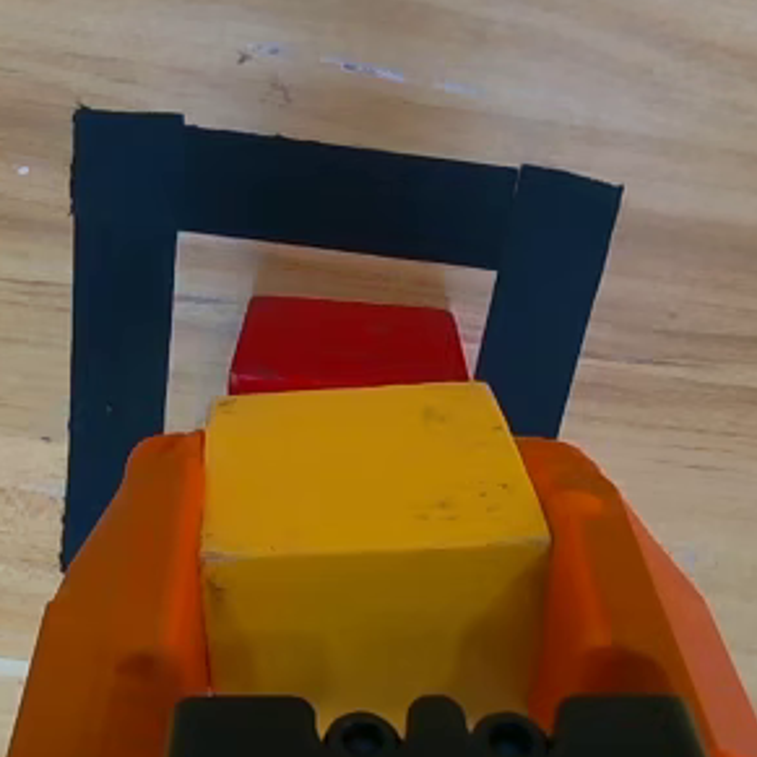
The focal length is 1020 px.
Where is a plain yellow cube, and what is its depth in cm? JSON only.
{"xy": [375, 524], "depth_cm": 11.5}
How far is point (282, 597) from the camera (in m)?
0.12
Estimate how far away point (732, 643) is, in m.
0.23
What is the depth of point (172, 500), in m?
0.12
